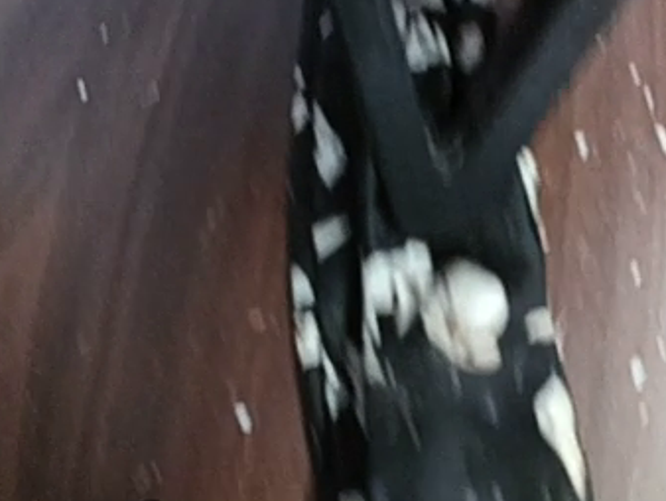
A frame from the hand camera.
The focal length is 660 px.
Query: Does the spot at pixel [400, 379] or the spot at pixel [314, 239] sit farther from the camera?
Result: spot at pixel [314, 239]
Query: Is the spot at pixel [40, 312] less than 22 centimetres from the camera?
Result: Yes
Query: depth from camera for the spot at pixel [231, 52]
Answer in cm. A rough figure will do.
Result: 18
Query: Where along the depth axis is the spot at pixel [42, 233], counting from the camera, in cm? A rough figure will do.
Result: 17
